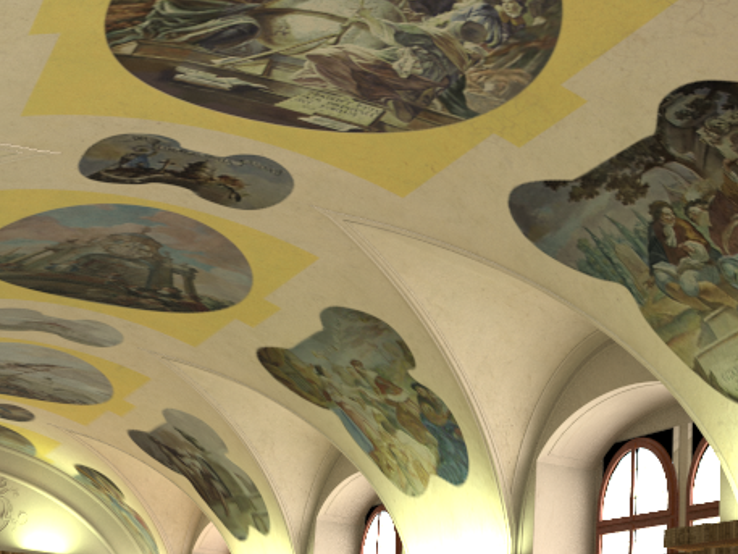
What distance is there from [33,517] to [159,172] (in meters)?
19.7

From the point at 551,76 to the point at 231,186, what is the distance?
4.91m

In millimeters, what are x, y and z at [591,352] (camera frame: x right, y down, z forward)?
(2774, 963, 18424)

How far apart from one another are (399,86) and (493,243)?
2810 mm

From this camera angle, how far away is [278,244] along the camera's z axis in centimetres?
1791

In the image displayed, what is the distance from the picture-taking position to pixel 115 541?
3441 centimetres

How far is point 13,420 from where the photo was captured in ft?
102

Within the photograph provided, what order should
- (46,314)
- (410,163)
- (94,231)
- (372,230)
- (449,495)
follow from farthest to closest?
1. (46,314)
2. (449,495)
3. (94,231)
4. (372,230)
5. (410,163)

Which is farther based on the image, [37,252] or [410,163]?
[37,252]

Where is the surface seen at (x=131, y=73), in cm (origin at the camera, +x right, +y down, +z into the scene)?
(-227, -195, 1361)

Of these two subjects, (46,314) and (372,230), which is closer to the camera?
(372,230)

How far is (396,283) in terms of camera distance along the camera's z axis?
17669 millimetres

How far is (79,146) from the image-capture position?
15.4 m

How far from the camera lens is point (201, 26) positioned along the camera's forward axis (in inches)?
501

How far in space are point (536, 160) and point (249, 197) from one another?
399cm

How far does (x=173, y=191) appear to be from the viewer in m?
16.9

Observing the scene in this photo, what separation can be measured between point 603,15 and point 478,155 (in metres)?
2.85

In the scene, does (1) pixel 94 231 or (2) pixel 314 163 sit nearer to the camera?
(2) pixel 314 163

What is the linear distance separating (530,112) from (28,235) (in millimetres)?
7790

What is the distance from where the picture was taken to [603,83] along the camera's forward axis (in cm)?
1267

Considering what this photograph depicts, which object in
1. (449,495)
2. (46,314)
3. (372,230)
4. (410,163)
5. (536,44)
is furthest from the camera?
(46,314)

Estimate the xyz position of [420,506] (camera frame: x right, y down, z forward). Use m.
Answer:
(0.76, 3.39, 21.27)

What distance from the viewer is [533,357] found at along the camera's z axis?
18559mm
